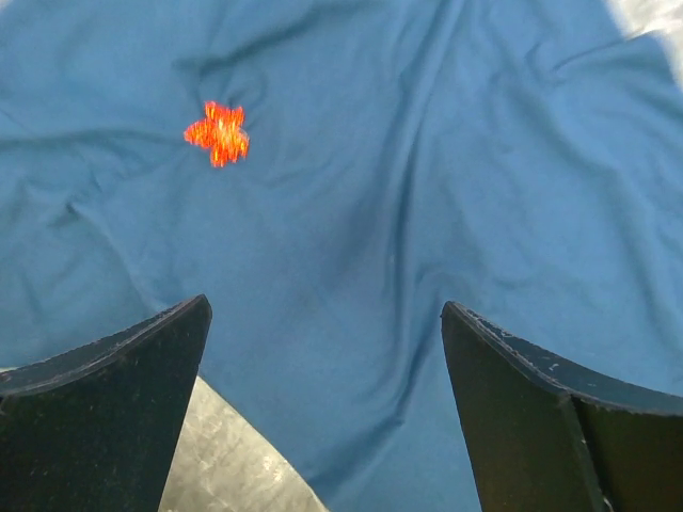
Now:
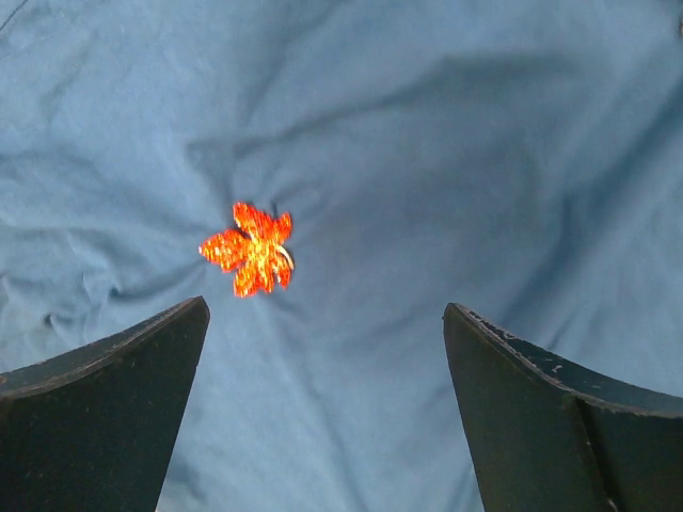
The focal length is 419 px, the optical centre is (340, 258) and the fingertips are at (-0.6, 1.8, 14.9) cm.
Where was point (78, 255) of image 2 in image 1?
[86, 157]
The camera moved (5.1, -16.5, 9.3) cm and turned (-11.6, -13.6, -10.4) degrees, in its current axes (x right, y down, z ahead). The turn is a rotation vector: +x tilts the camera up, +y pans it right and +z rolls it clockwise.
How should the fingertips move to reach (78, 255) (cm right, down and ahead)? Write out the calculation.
Match in image 1: (86, 157)
Lens distortion: small
Corrected for the turn = (86, 157) rotated by (11.6, 13.6, 10.4) degrees = (221, 42)
Shift in y = 42 - 255 = -213 px
Pixels from centre = 42 - 258 = -216 px
Depth = (focal length * move down - pixels from centre * move ahead) / shift = (419 * (-16.5) - (-216) * 9.3) / (-213) = (-6913.5 - (-2008.8)) / (-213) = -4904.7 / (-213) = 23.0 cm
Right of the camera = (x - centre x) * depth / focal length = (78 - 340) * 23.0 / 419 = -14.4 cm
Down from the camera = (y - centre y) * depth / focal length = (255 - 258) * 23.0 / 419 = -0.2 cm
Offset = (right, down, depth) - fingertips = (-14.4, -0.2, 23.0) - (-0.6, 1.8, 14.9) = (-13.8, -2.0, 8.1) cm
Between the fingers? no
